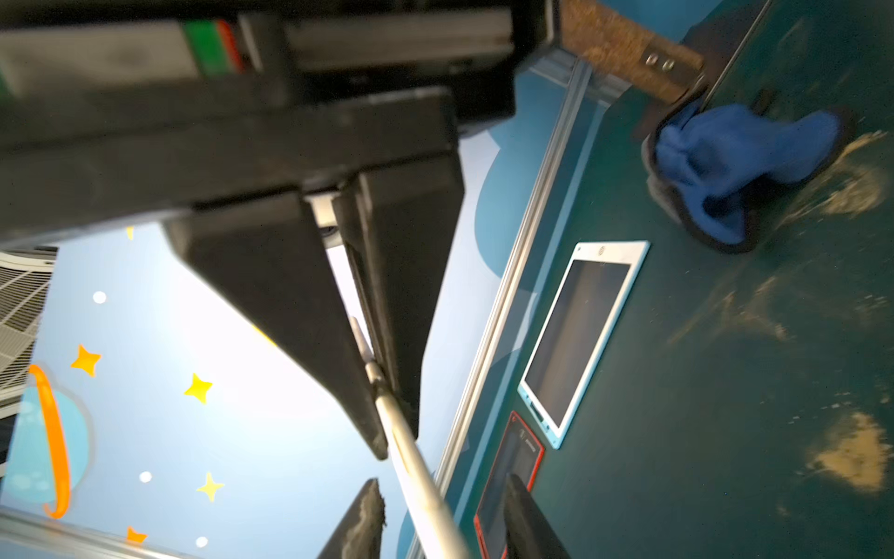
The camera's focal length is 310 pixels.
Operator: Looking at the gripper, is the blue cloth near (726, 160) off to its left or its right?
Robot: Right
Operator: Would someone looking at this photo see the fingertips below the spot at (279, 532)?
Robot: No
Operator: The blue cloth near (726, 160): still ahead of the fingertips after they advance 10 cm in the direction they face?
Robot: Yes
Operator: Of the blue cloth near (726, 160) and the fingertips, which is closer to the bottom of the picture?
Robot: The fingertips
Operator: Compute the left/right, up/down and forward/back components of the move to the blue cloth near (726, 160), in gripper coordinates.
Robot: Right 23.8 cm, up 7.1 cm, forward 22.1 cm
